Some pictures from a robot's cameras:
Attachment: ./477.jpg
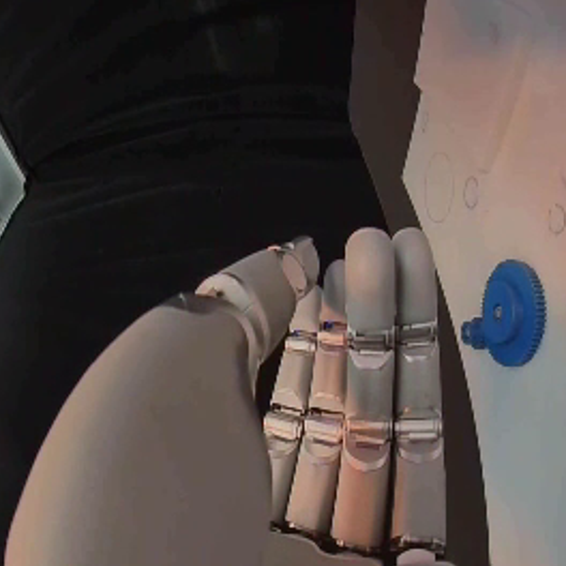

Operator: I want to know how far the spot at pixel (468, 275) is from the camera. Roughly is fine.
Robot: 25 centimeters.
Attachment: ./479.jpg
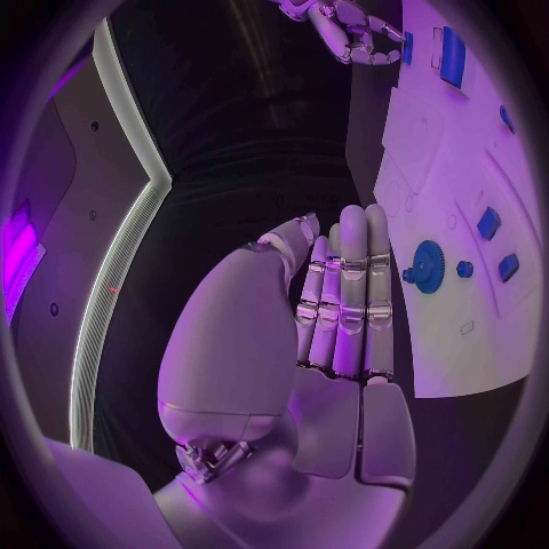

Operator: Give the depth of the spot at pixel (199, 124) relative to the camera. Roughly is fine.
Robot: 103 centimeters.
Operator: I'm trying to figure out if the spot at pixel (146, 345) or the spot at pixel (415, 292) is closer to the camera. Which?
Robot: The spot at pixel (415, 292).
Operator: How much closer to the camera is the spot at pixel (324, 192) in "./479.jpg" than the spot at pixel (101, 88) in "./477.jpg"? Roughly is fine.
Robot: 21 centimeters.
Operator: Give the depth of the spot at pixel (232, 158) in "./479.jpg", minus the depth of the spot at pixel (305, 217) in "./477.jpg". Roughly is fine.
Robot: 27 centimeters.
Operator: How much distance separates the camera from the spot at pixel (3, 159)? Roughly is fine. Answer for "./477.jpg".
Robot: 117 centimeters.
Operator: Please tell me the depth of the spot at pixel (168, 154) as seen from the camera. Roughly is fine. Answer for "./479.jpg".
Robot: 127 centimeters.
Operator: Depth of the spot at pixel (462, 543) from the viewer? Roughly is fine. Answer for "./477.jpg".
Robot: 22 centimeters.
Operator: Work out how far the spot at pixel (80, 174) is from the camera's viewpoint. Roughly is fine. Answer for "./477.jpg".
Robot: 123 centimeters.
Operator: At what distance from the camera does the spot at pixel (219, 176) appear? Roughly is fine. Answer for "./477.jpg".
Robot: 106 centimeters.
